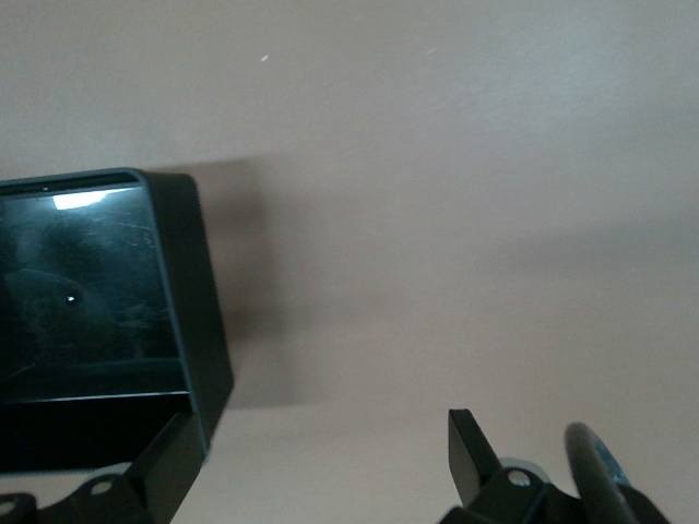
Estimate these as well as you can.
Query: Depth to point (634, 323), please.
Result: Estimated at 15 inches.
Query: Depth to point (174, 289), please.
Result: Estimated at 12 inches.
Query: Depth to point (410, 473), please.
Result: Estimated at 18 inches.
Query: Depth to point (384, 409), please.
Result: Estimated at 17 inches.
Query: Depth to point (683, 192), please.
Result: Estimated at 14 inches.
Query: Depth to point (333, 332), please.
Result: Estimated at 16 inches.
